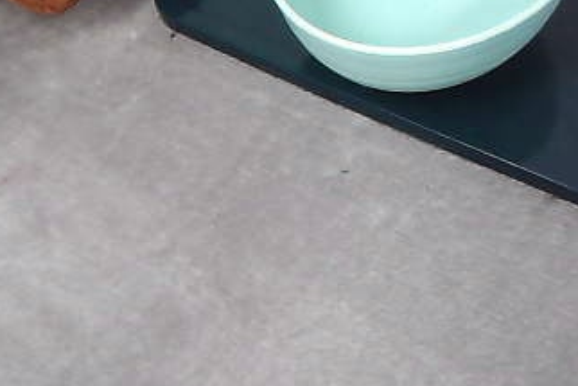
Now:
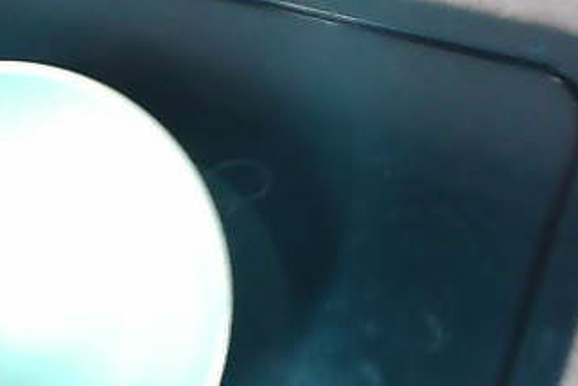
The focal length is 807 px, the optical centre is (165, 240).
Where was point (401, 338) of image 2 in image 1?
out of view
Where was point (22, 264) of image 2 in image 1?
out of view
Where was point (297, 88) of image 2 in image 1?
out of view
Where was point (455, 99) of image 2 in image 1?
out of view
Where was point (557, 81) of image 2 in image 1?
out of view
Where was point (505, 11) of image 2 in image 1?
out of view
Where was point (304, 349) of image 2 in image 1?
out of view
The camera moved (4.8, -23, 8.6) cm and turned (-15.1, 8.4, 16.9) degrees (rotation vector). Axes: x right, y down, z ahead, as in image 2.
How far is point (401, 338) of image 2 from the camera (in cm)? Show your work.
In image 1: out of view, so can't triangulate
Depth by eye ≈ 22.3 cm
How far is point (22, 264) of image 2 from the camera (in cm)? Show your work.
In image 1: out of view, so can't triangulate
Depth by eye ≈ 25.1 cm
